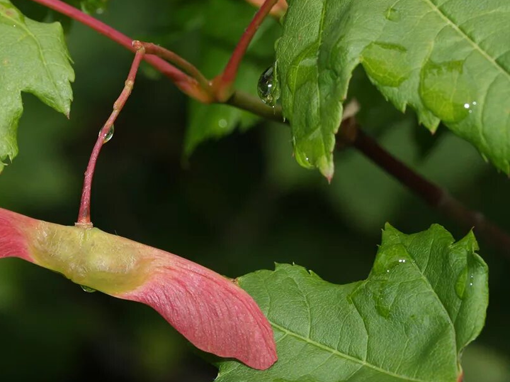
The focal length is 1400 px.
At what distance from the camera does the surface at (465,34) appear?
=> approximately 14.3 cm
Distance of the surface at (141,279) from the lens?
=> approximately 15.0 cm
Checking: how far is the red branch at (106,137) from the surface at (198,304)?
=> approximately 2.2 cm
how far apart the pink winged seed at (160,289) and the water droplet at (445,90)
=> approximately 3.6 cm
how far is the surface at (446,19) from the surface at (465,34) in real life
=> approximately 0.3 cm
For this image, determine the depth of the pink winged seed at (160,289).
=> approximately 15.0 cm
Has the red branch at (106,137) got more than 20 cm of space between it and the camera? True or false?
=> false
